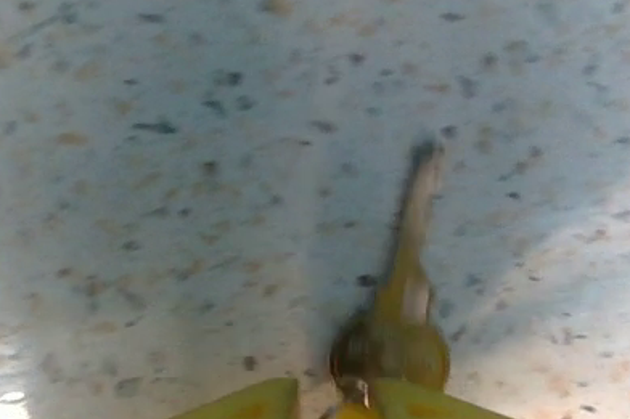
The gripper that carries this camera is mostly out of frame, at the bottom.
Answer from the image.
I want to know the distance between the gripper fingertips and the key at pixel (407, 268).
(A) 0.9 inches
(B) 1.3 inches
(A) 0.9 inches

